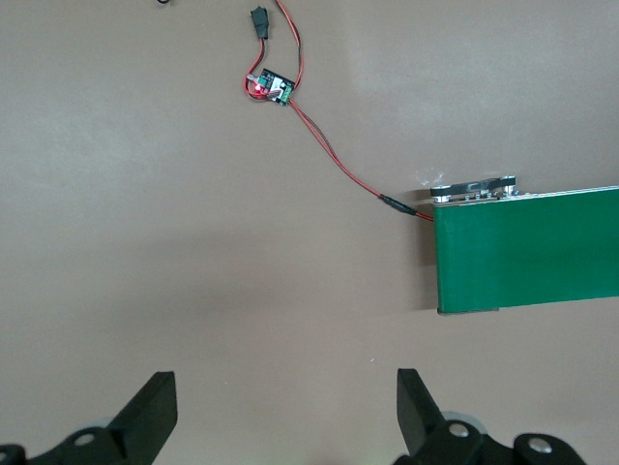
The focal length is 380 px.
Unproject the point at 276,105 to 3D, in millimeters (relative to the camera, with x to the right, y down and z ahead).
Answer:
(-52, -189, 538)

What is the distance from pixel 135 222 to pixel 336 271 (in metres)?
0.32

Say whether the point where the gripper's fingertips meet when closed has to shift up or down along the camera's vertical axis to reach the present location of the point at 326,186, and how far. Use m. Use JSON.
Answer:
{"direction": "up", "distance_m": 0.137}

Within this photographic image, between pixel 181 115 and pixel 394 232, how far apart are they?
0.36 metres

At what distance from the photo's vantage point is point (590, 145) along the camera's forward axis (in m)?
0.53

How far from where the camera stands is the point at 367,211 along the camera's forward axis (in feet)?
1.85

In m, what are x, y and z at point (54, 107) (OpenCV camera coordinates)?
(-0.381, -0.192, 0.549)

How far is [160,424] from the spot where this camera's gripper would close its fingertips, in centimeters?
5.4

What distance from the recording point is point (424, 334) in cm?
60.1

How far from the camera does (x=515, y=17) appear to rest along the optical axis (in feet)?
1.65

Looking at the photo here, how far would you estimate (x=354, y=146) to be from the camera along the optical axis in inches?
21.48

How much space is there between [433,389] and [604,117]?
481mm

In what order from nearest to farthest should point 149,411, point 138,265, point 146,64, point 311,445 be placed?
point 149,411, point 146,64, point 138,265, point 311,445

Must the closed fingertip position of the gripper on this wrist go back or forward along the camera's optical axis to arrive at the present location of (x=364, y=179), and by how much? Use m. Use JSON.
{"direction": "forward", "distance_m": 0.391}

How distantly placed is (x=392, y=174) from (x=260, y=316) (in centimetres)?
30.2

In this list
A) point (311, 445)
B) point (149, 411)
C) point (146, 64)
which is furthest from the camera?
point (311, 445)

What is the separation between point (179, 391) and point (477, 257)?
20.69 inches

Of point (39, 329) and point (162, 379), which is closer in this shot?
point (162, 379)

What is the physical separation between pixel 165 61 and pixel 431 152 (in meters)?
0.40

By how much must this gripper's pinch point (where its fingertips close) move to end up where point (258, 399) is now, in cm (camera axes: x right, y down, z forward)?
(-8.1, 21.4, 47.1)

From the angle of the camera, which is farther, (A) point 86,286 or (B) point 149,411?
(A) point 86,286

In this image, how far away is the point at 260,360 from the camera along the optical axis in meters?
0.62

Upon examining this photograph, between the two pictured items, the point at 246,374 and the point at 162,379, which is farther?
the point at 246,374

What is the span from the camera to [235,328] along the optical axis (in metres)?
0.61

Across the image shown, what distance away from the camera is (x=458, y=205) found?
49.1 cm

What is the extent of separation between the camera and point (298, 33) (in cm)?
51.7

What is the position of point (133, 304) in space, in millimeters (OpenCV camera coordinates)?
(-291, 110, 608)
